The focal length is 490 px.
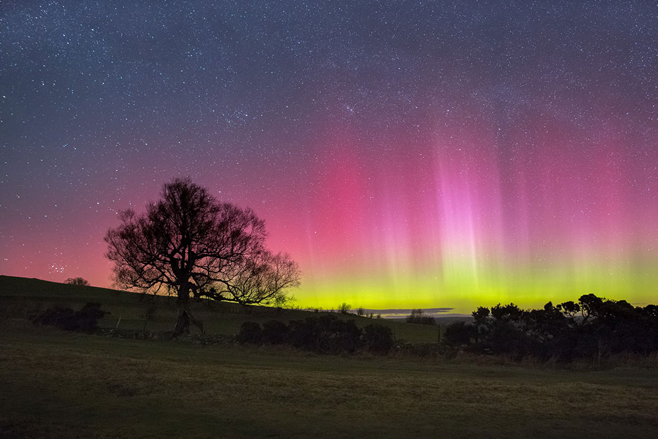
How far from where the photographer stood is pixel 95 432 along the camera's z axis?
8250 millimetres

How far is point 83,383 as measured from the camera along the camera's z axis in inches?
486

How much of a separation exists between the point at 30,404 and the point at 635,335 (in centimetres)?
2504

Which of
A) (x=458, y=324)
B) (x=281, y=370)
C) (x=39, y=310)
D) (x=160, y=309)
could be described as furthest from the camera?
(x=160, y=309)

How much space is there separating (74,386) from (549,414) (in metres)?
11.0

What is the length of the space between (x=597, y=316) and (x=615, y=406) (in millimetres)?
16823

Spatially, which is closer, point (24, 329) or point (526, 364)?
point (526, 364)

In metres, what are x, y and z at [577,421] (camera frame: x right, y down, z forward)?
(5.11, 4.16, 10.16)

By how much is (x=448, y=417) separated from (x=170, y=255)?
2601cm

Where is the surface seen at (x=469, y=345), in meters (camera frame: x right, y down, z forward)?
(7.42, 6.67, 26.06)

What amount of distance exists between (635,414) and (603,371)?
10.7 m

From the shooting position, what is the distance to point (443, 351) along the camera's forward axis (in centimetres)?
2441

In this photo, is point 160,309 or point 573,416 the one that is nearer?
point 573,416

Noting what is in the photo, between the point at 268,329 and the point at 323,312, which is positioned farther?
the point at 323,312

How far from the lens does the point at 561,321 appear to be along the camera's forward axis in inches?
1058

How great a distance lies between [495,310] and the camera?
3028 cm

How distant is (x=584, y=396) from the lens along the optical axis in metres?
12.7

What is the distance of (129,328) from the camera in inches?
1362

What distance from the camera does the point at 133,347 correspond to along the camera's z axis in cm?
2311

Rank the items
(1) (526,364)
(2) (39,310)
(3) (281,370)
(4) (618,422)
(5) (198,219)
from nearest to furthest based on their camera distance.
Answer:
(4) (618,422) < (3) (281,370) < (1) (526,364) < (5) (198,219) < (2) (39,310)

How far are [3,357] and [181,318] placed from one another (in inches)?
671

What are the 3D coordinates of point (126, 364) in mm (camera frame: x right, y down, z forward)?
(-6407, 4584, 15633)

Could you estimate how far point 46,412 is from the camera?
9.57m
